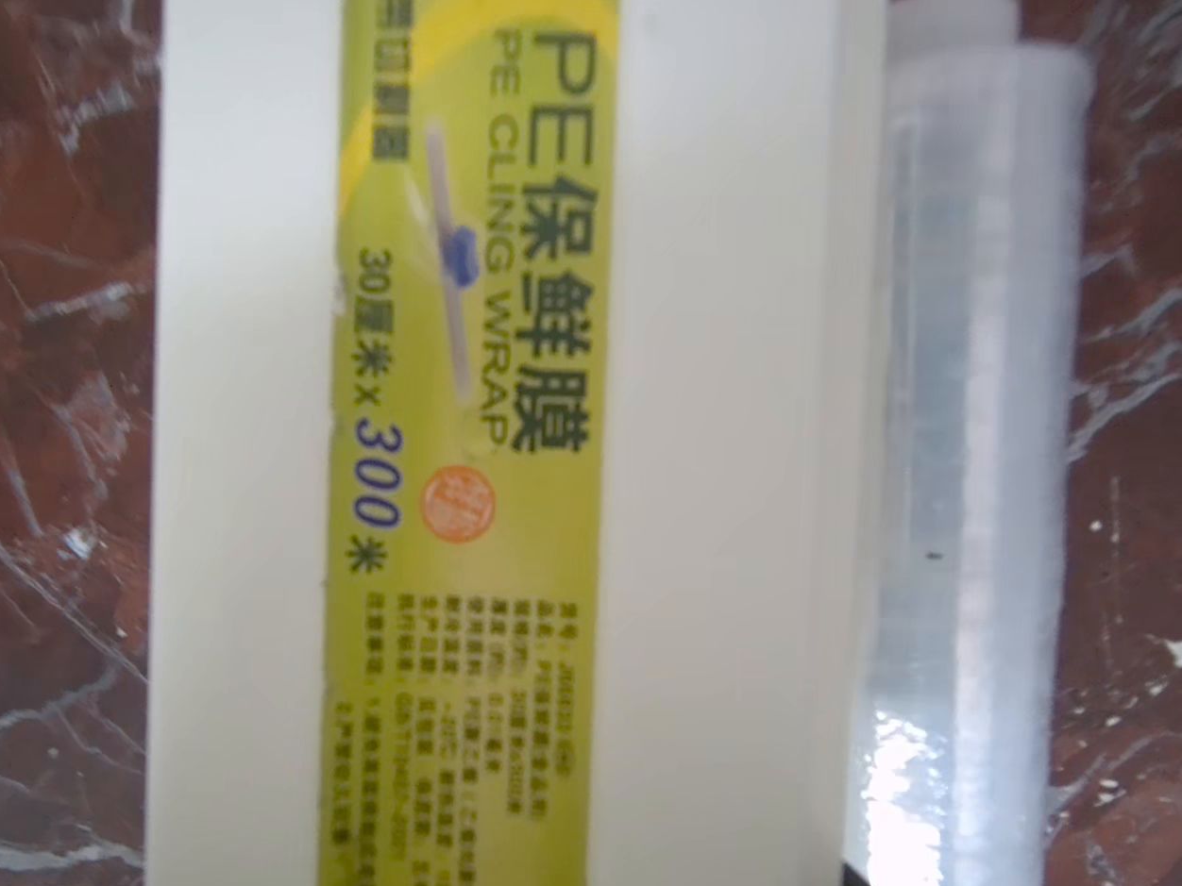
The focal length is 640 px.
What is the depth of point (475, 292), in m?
0.066
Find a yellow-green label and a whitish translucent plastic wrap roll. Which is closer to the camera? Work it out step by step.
Yellow-green label: at (478, 38), depth ≈ 6.6 cm
Whitish translucent plastic wrap roll: at (987, 97), depth ≈ 15.3 cm
Depths: 6.6 < 15.3
Answer: yellow-green label
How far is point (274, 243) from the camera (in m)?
0.068
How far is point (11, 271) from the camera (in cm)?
21.4
